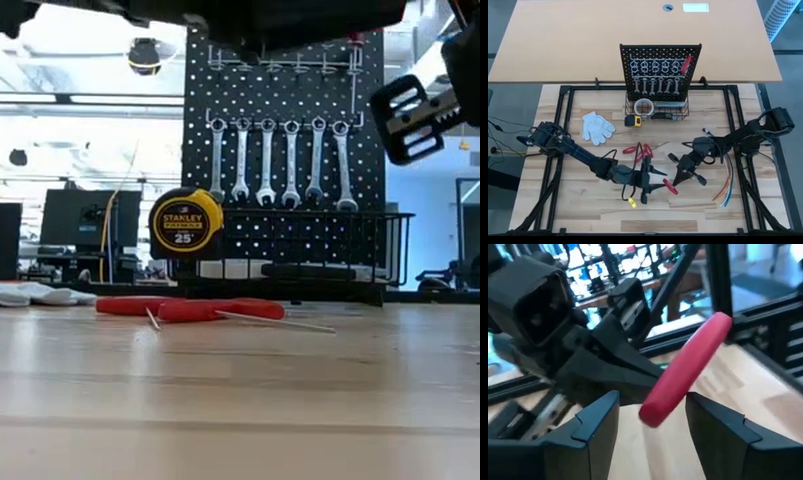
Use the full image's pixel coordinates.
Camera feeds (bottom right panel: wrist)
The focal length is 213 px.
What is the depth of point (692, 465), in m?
0.25
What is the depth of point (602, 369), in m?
0.15
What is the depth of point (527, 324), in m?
0.15
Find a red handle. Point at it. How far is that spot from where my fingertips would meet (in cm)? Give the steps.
Where the fingertips would meet: pixel (654, 401), depth ≈ 11.0 cm
Red handle: pixel (685, 368), depth ≈ 9.6 cm
Forward = object depth - fingertip depth = 9.6 - 11.0 = -1.4 cm
Right of the fingertips ≈ 1.3 cm
Down from the fingertips ≈ -1.7 cm
Distance = sqrt(forward^2 + right^2 + down^2) = sqrt((-1.4)^2 + 1.3^2 + (-1.7)^2) = 2.6 cm
